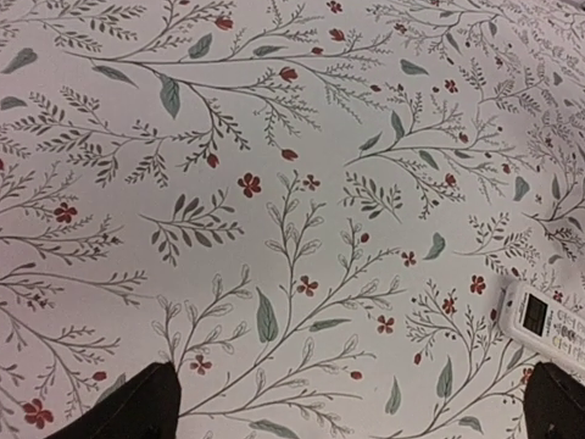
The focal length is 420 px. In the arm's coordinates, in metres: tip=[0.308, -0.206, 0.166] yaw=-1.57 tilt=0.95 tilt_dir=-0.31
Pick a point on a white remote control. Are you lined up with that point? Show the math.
White remote control: pixel (534, 320)
Where the gripper would land if lowered straight down: (242, 374)
Error right in the picture ~ 0.227 m
Error up in the picture ~ 0.039 m
Picture right, in the arm's axes = (cos(yaw), sin(yaw)) = (cos(-1.57), sin(-1.57)) = (0.001, -1.000)
Picture up, in the arm's axes = (-sin(yaw), cos(yaw)) = (1.000, 0.001)
Move = error right * picture right + error up * picture up = 0.227 * (0.001, -1.000) + 0.039 * (1.000, 0.001) = (0.039, -0.227) m
Target = tip + move = (0.308, -0.206) + (0.039, -0.227) = (0.347, -0.433) m
Distance to move = sqrt(0.039**2 + (-0.227)**2) = 0.230 m
Lined up (within 0.02 m)? 0.230 >= 0.02, so no
